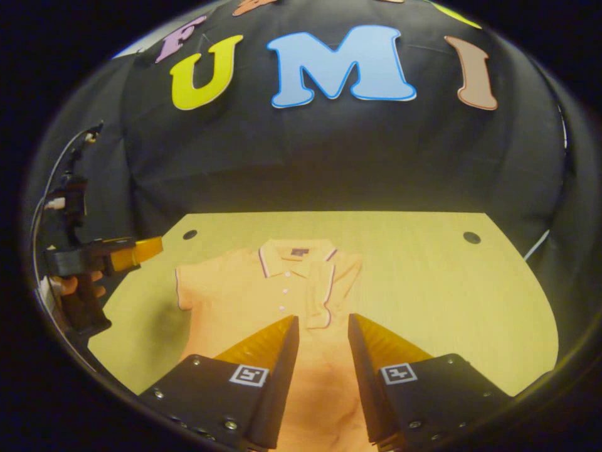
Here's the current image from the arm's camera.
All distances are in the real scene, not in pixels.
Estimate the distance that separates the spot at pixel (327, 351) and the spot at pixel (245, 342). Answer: Straight line: 20.2 centimetres.
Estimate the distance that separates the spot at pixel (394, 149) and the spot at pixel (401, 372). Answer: Straight line: 52.9 centimetres.
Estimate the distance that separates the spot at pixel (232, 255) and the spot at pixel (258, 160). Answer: Straight line: 32.1 centimetres.
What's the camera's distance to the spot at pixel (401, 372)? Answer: Roughly 5.5 centimetres from the viewpoint.
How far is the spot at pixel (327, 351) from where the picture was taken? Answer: I'd estimate 23.9 centimetres.
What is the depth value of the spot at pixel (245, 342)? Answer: Depth: 10.1 centimetres.
